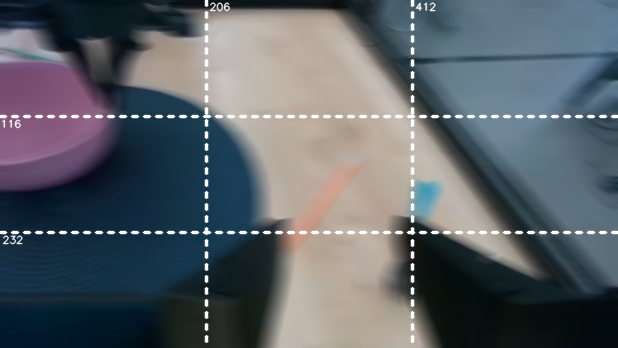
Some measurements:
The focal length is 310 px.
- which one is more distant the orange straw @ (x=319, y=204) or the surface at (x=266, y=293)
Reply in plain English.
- The orange straw @ (x=319, y=204) is the farther one.
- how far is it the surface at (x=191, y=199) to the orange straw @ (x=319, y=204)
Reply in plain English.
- That's roughly 0.139 m.
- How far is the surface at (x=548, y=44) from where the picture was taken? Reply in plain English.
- Around 2.902 m.
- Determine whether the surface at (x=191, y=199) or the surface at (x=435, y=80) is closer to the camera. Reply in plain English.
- The surface at (x=191, y=199) is closest.
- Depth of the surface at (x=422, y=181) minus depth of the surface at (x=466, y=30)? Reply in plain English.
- That's about -2.482 m.
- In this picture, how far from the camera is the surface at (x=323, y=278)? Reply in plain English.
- About 0.301 m.
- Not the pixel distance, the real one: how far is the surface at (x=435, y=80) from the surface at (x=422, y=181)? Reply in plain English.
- 2.139 m
